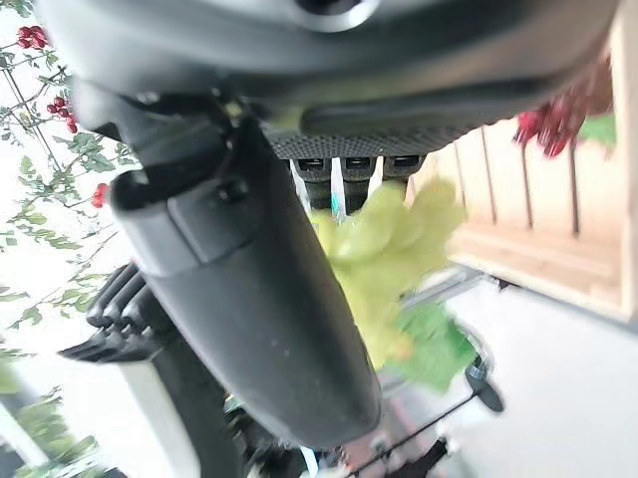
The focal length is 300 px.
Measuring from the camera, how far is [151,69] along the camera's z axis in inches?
1.78

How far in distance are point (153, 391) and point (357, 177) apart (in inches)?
5.13

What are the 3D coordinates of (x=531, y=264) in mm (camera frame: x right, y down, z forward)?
(274, 23, 383)

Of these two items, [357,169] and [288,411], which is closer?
[288,411]

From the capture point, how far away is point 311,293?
0.226 ft

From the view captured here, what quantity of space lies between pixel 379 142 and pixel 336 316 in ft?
0.15

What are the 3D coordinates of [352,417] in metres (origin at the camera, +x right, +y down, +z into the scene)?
(0.010, 0.050, 0.087)

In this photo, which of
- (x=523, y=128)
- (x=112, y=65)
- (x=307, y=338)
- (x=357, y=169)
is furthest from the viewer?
(x=523, y=128)

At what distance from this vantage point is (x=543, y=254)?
1.292 feet

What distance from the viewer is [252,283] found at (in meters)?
0.06

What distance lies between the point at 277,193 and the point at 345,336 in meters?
0.04

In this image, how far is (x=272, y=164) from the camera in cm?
6.2

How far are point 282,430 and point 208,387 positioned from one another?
0.267ft

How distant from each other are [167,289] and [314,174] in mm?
85

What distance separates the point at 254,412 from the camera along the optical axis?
0.08m

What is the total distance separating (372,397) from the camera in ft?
0.31

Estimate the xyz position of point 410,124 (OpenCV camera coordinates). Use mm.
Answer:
(20, -26, 65)

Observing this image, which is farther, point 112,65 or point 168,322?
point 168,322

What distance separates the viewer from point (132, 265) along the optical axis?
0.546ft

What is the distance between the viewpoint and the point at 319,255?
0.07 m

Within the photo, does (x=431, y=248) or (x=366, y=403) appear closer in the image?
(x=366, y=403)

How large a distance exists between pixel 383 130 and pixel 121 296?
0.14 m

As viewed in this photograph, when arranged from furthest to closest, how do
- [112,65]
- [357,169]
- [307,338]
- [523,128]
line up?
[523,128]
[357,169]
[307,338]
[112,65]
